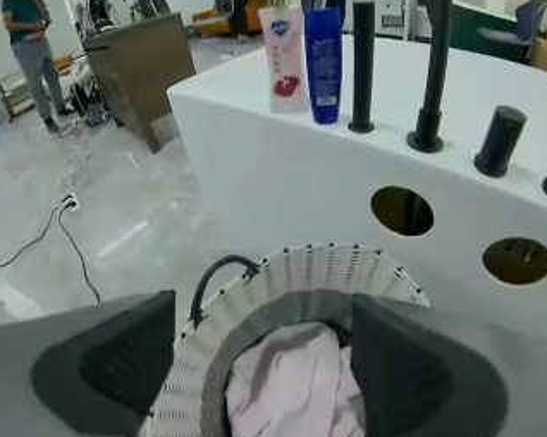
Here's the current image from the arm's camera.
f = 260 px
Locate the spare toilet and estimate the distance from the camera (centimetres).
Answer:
This image doesn't seem to have a spare toilet in it.
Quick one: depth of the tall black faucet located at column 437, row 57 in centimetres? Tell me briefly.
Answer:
Looks like 26.8 cm.
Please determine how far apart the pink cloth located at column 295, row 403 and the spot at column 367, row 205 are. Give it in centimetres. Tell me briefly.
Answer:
Approximately 39.7 cm.
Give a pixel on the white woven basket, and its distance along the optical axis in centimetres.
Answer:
column 181, row 393, 40.7 cm
